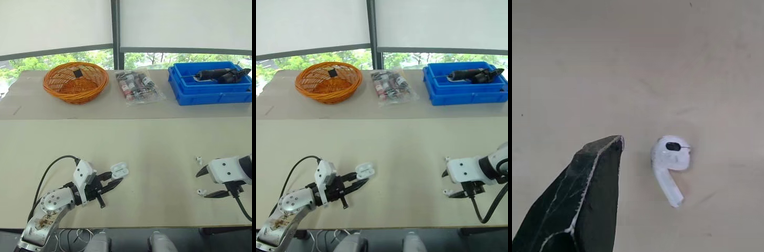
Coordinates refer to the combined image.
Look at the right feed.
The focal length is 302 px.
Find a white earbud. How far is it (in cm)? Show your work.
Position in the image: (667, 160)
Edge pixels: (670, 135), (670, 204)
Size in pixels = 204 - 135 = 69 px
Real size ≈ 3.0 cm
Depth = focal length × real size / size in pixels = 302 × 3.0 / 69 = 13.1 cm
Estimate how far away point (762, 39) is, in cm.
14.1
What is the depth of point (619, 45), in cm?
13.3
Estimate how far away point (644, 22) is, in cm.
13.3
